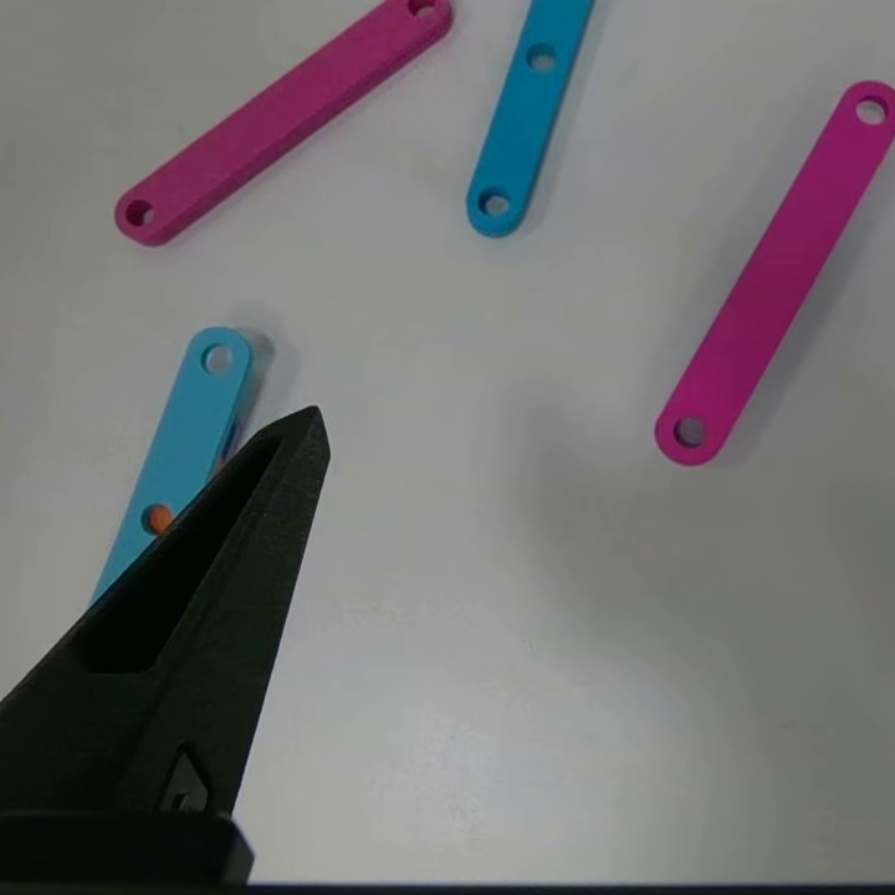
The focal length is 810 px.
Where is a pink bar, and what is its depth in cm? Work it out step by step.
Location: (245, 132)
Edges: (266, 89), (304, 140)
Span in the image = sqrt((304 - 266)**2 + (140 - 89)**2) = 64 px
Actual span ~ 2.0 cm
Distance from the camera = focal length * actual span / span in the image = 810 * 2.0 / 64 = 25.3 cm
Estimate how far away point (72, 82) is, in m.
0.270
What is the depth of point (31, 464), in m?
0.250
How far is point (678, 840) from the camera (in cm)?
22.3
